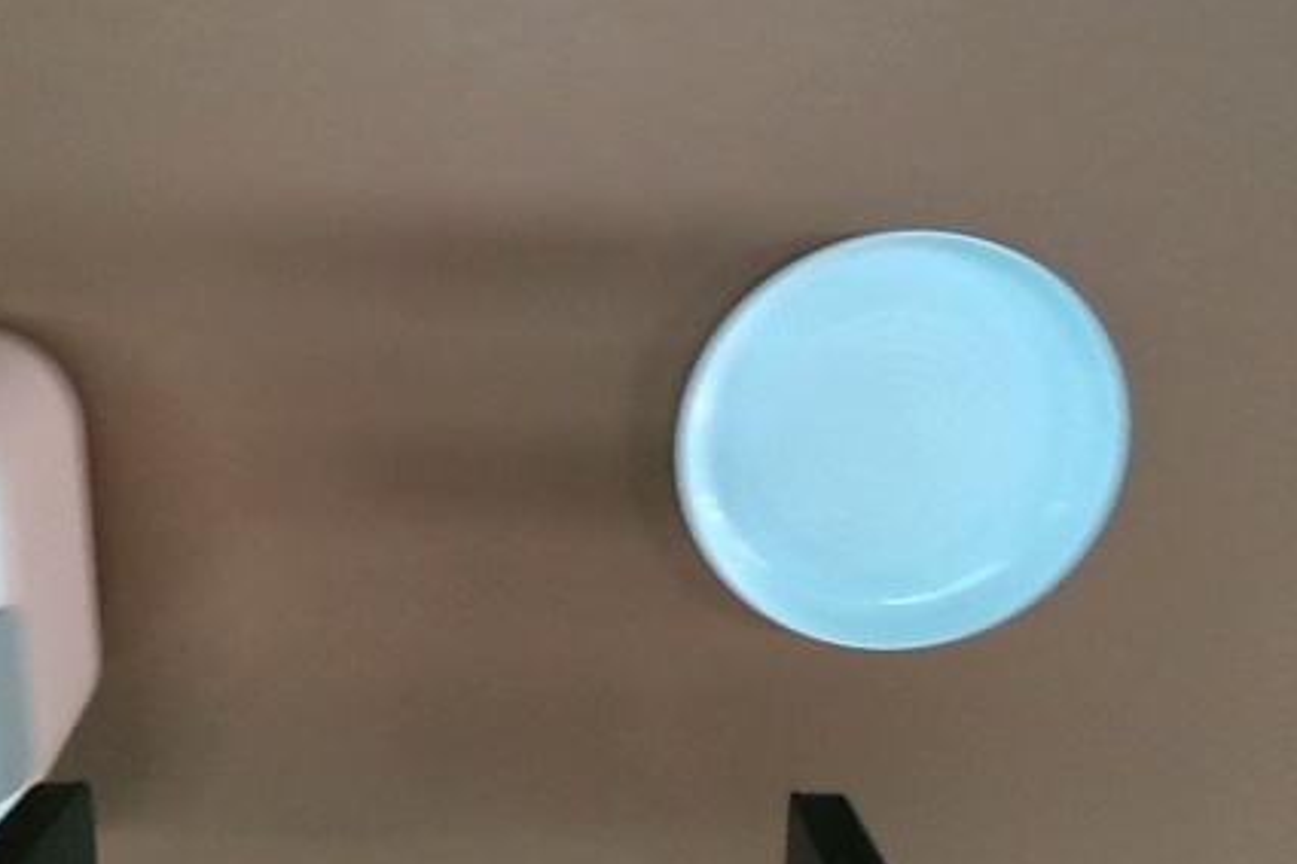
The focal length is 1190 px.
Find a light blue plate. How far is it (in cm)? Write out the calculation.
Pixel: (904, 432)
Endpoints: (679, 441), (1127, 441)
Apparent span = 1127 - 679 = 448 px
True span ≈ 18.7 cm
Depth = focal length * true span / apparent span = 1190 * 18.7 / 448 = 49.7 cm
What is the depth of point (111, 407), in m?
0.519
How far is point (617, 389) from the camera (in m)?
0.509
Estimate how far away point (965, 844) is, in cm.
56.4
